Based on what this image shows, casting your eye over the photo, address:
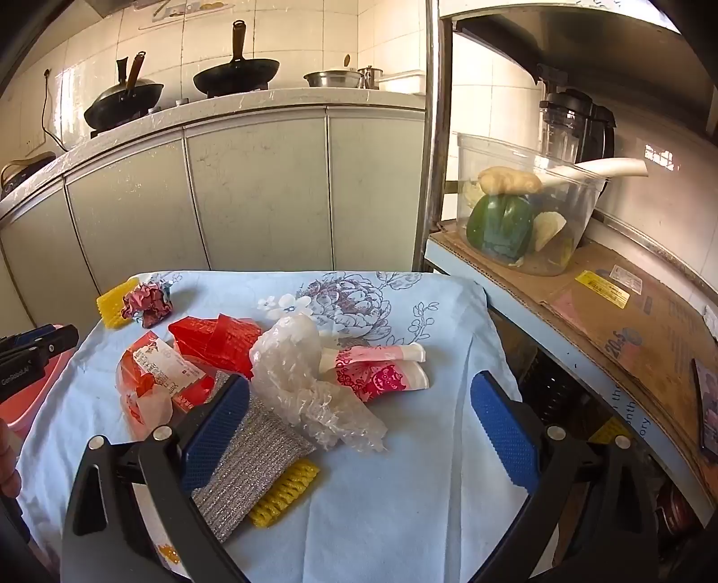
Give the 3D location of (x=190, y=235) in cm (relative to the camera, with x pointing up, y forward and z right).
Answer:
(17.0, 64.7, -47.4)

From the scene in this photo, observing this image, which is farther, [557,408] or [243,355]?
[557,408]

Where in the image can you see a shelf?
(606, 314)

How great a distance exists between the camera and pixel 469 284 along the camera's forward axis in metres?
0.325

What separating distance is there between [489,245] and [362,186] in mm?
603

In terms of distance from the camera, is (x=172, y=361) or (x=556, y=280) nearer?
(x=172, y=361)

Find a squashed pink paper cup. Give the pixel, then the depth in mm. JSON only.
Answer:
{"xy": [382, 370], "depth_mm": 220}

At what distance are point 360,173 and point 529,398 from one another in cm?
79.2

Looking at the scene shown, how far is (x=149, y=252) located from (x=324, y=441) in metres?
0.750

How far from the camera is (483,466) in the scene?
15.9 centimetres

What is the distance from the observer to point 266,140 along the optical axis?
24.32 inches

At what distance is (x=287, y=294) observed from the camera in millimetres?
328

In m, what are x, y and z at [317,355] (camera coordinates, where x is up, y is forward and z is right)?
(-0.046, 0.211, -0.034)

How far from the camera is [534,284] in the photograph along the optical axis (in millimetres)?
287

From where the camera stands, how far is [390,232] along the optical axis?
97.6cm

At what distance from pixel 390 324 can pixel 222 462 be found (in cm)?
21.0

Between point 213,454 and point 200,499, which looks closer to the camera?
point 213,454

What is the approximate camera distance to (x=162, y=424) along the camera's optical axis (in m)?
0.153

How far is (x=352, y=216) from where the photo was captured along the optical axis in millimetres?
869
